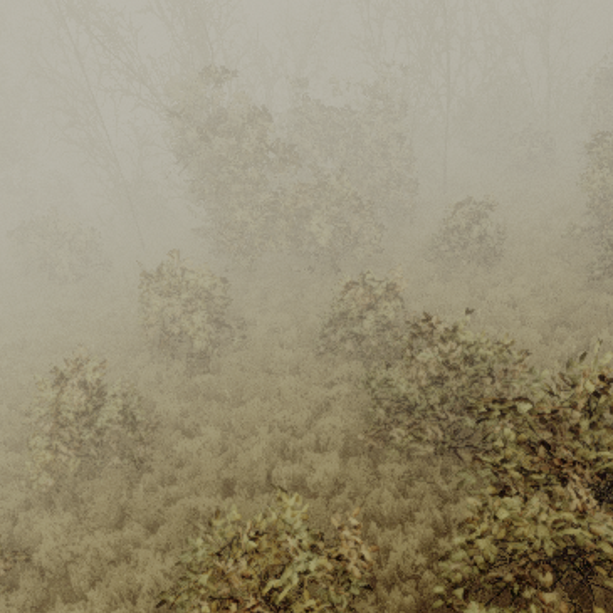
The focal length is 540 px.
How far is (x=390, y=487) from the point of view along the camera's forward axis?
7981mm

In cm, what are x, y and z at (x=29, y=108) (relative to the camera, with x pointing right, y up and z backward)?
(-1503, 1055, -2971)

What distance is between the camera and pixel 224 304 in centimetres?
1269

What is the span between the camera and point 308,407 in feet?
34.0

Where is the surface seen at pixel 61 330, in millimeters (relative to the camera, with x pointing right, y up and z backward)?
(-7247, -752, -15606)

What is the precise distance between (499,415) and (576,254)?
492 inches

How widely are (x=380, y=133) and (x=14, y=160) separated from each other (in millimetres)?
19355

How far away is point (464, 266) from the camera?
15.8m

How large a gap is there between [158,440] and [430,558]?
5.17 meters

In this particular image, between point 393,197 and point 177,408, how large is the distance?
501 inches

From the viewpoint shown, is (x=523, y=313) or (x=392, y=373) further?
(x=523, y=313)

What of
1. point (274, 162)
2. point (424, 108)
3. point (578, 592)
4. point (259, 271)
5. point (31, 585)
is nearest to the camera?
point (578, 592)

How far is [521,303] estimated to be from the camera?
42.3 ft

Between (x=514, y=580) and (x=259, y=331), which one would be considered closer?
(x=514, y=580)

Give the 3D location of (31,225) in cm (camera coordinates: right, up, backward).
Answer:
(-1026, 290, -2000)

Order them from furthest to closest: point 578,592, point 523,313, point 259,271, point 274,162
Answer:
point 259,271 > point 274,162 > point 523,313 > point 578,592

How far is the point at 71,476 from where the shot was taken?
8702mm

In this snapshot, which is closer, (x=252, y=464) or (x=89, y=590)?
(x=89, y=590)

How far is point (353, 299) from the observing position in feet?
36.4

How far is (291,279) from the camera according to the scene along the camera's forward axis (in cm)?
1752

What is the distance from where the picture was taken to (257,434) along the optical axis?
9.70 m

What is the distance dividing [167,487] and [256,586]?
417 cm

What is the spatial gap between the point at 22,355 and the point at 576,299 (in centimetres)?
1409
